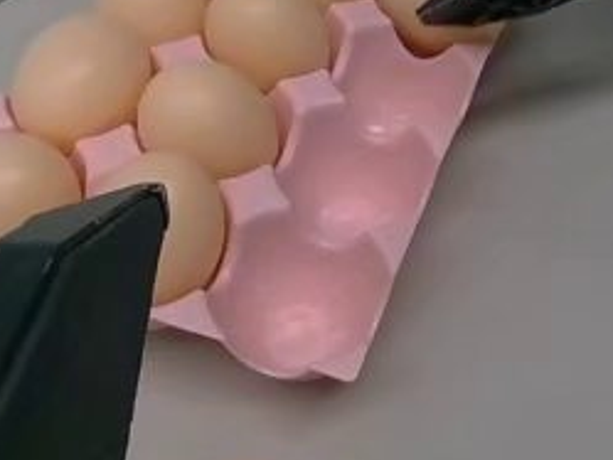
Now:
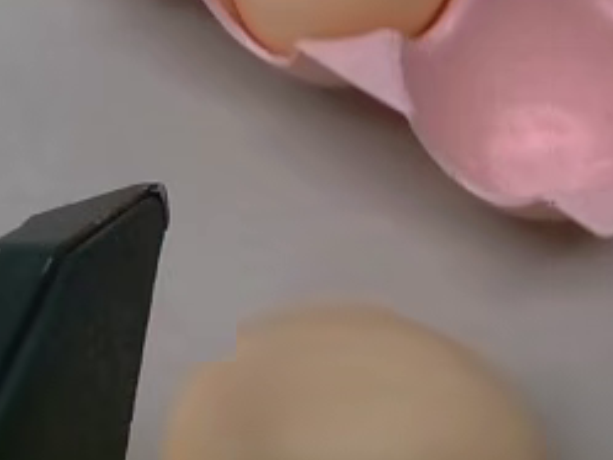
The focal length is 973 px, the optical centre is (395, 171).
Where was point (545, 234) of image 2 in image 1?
[309, 392]
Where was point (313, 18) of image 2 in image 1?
hidden
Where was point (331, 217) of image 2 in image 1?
[178, 413]
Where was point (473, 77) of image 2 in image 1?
[247, 302]
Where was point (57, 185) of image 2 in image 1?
out of view
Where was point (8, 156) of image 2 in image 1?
out of view
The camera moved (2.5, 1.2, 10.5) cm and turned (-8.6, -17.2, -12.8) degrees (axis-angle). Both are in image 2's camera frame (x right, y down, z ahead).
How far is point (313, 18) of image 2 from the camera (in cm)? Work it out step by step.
In image 1: hidden, so can't triangulate
Estimated depth ≈ 15.9 cm
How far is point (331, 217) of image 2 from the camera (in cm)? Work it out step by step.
In image 1: (178, 413)
Lens distortion: small
With the camera's turn undone = (178, 413) rotated by (8.6, 17.2, 12.8) degrees = (444, 239)
Disparity in x = 444 − 331 = 113 px
Pixels from centre = 444 − 395 = 49 px
Depth = (focal length × move right − pixels from centre × move ahead) / disparity = (973 × 2.5 − 49 × 10.5) / 113 = (2432.5 − 514.5) / 113 = 1918 / 113 = 17.0 cm
